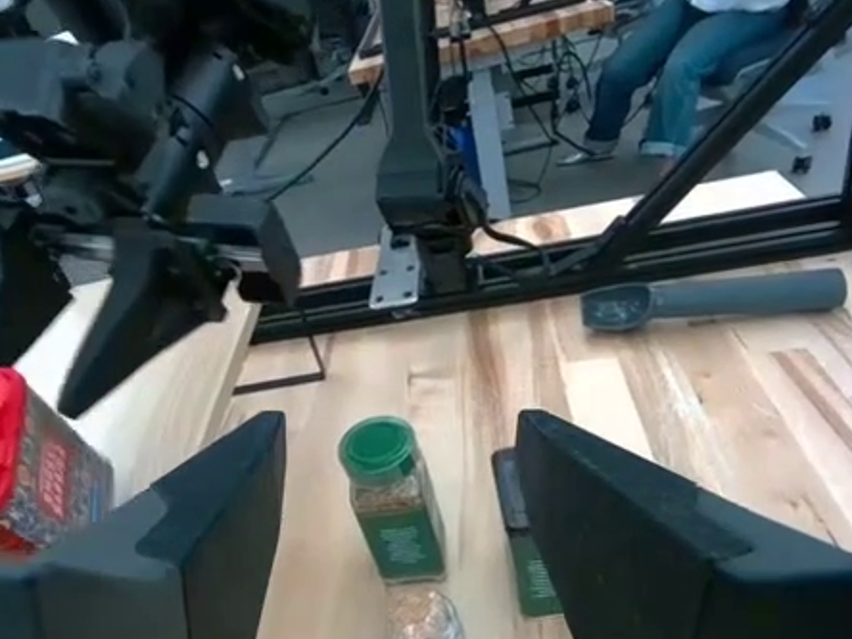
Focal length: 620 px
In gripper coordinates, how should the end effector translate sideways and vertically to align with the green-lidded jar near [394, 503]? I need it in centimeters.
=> right by 1.2, then down by 15.3
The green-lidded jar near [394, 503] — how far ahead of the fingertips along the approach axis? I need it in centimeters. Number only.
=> 20.0
